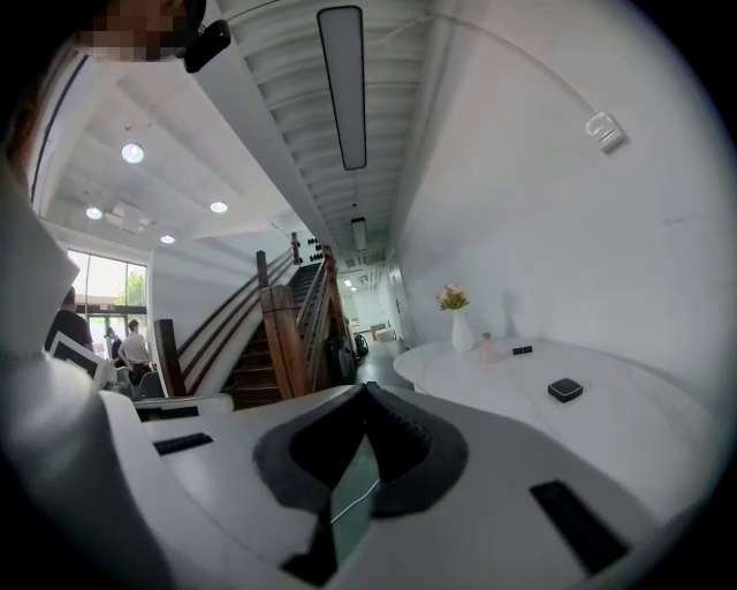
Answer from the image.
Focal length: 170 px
The picture puts point column 396, row 176 at a depth of 1.9 meters.
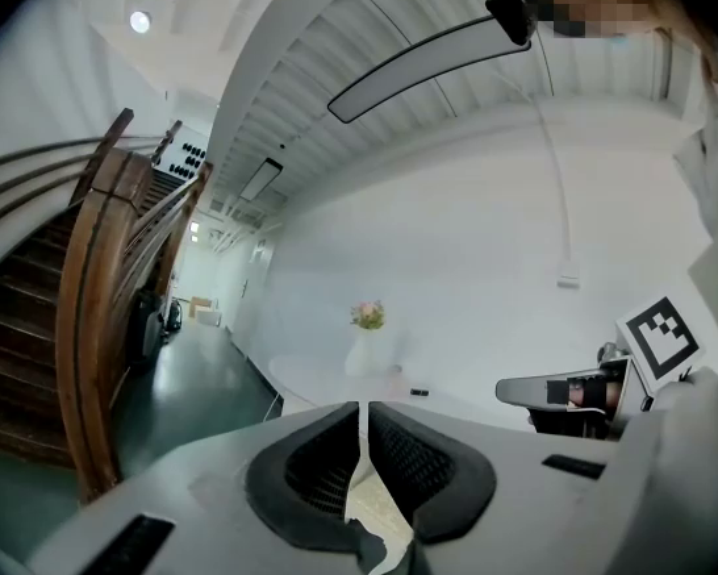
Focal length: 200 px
The picture puts point column 339, row 348 at a depth of 1.3 meters.
